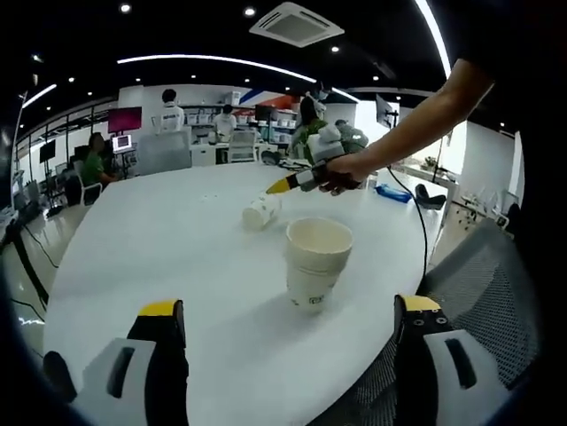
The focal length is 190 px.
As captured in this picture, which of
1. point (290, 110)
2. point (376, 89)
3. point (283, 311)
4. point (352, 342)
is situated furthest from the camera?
point (290, 110)

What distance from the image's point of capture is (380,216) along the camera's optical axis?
54.1cm

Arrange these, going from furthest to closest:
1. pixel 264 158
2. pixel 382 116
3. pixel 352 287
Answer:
pixel 382 116, pixel 264 158, pixel 352 287

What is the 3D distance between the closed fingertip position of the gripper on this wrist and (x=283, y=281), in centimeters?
16.1

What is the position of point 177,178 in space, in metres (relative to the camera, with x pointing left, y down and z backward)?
(0.541, -0.163, -0.796)

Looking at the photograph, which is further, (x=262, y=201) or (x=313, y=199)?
(x=313, y=199)

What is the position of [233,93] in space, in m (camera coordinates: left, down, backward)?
(1.603, -3.479, -4.552)

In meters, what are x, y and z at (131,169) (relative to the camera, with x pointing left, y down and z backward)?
(3.736, -1.026, -3.222)

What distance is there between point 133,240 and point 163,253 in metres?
0.11

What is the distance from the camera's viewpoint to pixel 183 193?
59.9cm

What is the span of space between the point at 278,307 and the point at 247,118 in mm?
5968

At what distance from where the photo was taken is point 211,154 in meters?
2.69

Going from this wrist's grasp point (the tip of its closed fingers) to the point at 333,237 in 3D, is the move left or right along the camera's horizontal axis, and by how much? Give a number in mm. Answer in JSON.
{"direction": "right", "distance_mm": 57}

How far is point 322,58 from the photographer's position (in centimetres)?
316.9

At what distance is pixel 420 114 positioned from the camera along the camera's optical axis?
257 millimetres

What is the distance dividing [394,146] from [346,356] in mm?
362

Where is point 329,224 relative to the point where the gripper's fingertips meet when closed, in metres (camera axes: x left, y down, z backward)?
(-0.052, -0.035, -0.098)

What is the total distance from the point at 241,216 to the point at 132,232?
29.5cm

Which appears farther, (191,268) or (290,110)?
(290,110)

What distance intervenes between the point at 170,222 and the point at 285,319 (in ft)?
1.22

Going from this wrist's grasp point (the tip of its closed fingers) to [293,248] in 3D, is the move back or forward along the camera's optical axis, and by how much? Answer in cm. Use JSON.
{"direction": "forward", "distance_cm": 5.3}

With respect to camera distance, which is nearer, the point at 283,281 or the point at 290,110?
the point at 283,281

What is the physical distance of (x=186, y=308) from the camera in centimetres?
20.2

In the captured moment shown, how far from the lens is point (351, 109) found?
5.47 metres

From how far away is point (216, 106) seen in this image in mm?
4512

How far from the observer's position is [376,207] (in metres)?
0.62

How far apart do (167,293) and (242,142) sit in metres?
3.06
